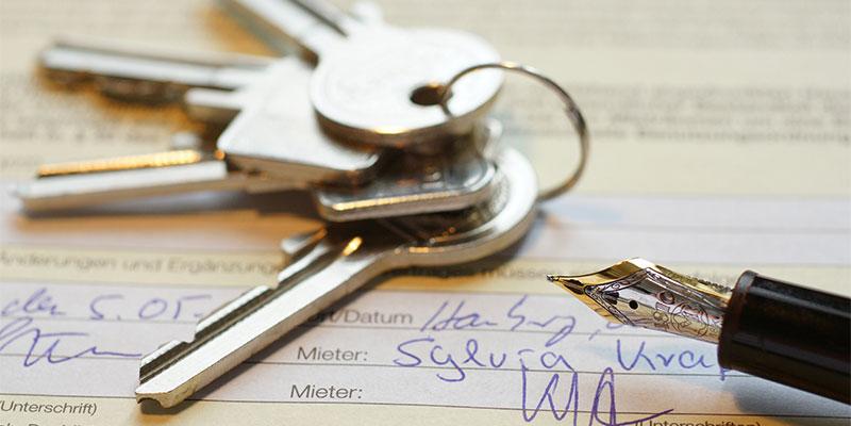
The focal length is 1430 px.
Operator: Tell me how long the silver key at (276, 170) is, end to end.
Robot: 57 millimeters
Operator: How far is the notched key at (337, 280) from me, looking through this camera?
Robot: 164 millimeters
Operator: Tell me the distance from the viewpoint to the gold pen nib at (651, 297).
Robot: 148 millimeters
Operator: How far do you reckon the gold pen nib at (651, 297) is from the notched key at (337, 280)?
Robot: 37 millimeters
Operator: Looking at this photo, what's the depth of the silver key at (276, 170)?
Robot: 171 millimeters
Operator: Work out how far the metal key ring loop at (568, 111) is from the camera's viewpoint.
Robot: 172 millimeters
